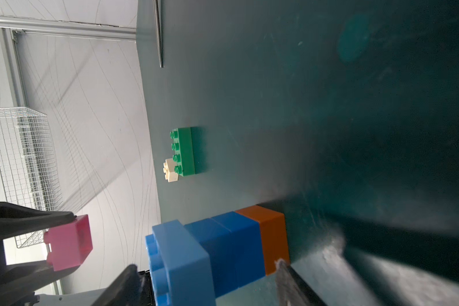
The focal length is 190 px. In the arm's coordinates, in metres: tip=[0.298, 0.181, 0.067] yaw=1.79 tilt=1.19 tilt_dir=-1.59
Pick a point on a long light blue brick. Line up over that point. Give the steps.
Long light blue brick: pixel (188, 283)
Where the gripper would land: (230, 268)
Gap right in the picture ≈ 0.010 m (as if seen from straight overhead; perspective puts the point's pixel left of the landing spot)
Gap up in the picture ≈ 0.009 m (as if seen from straight overhead; perspective puts the point's pixel below the landing spot)
Picture right, in the arm's axes = (cos(yaw), sin(yaw)) = (cos(1.79), sin(1.79)) = (-0.217, 0.976)
Picture up, in the arm's axes = (-sin(yaw), cos(yaw)) = (-0.976, -0.217)
Move = gap right * picture right + gap up * picture up = 0.010 * (-0.217, 0.976) + 0.009 * (-0.976, -0.217) = (-0.011, 0.008) m
Goal = tip + move = (0.298, 0.181) + (-0.011, 0.008) = (0.287, 0.189) m
Distance to move = sqrt((-0.011)^2 + 0.008^2) = 0.014 m
Lined up before moving (within 0.02 m)? 0.014 < 0.02, so yes
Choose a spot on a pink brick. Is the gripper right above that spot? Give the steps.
Pink brick: pixel (67, 243)
Where the gripper would land: (230, 268)
Gap right in the picture ≈ -0.107 m
Gap up in the picture ≈ -0.029 m (as if seen from straight overhead; perspective puts the point's pixel above the landing spot)
Picture right, in the arm's axes = (cos(yaw), sin(yaw)) = (cos(1.79), sin(1.79)) = (-0.217, 0.976)
Picture up, in the arm's axes = (-sin(yaw), cos(yaw)) = (-0.976, -0.217)
Move = gap right * picture right + gap up * picture up = -0.107 * (-0.217, 0.976) + (-0.029) * (-0.976, -0.217) = (0.052, -0.098) m
Goal = tip + move = (0.298, 0.181) + (0.052, -0.098) = (0.350, 0.083) m
Distance to move = sqrt(0.052^2 + (-0.098)^2) = 0.111 m
Lined up (within 0.02 m)? 0.111 >= 0.02, so no
